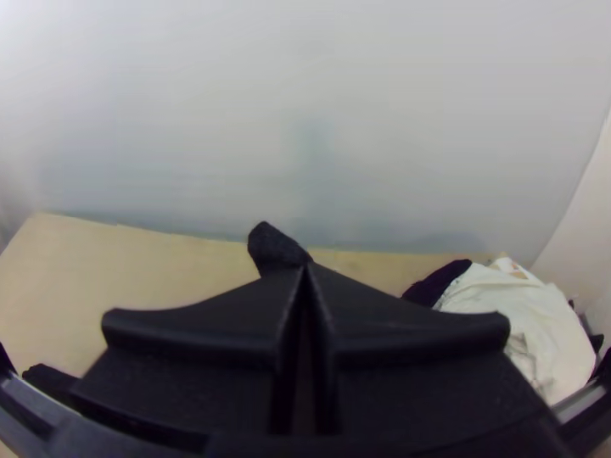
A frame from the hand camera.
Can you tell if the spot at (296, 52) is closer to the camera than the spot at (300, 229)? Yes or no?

Yes

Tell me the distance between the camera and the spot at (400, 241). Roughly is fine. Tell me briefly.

Its depth is about 0.61 meters.

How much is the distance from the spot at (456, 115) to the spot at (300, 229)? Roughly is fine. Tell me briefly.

0.37 meters

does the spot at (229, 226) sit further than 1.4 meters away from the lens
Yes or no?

No

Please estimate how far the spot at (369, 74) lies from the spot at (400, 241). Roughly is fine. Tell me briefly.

My estimate is 0.36 meters.

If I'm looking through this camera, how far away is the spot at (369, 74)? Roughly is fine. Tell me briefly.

0.38 meters.

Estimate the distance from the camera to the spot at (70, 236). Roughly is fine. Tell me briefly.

Around 0.53 meters.

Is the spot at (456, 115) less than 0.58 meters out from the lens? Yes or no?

Yes

